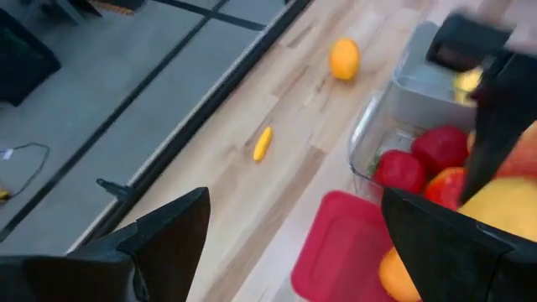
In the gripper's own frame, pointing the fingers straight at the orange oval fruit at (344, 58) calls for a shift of 11.0 cm to the right and 5.1 cm up.
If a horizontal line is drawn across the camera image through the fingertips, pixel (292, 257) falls below it.
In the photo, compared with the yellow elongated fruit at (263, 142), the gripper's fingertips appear lower.
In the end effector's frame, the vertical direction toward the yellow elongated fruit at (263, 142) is down.
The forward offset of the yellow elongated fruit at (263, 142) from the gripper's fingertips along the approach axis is 33.2 cm.
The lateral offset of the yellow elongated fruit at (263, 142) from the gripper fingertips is 2.4 cm to the left.
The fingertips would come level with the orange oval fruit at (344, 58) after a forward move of 38.2 cm.
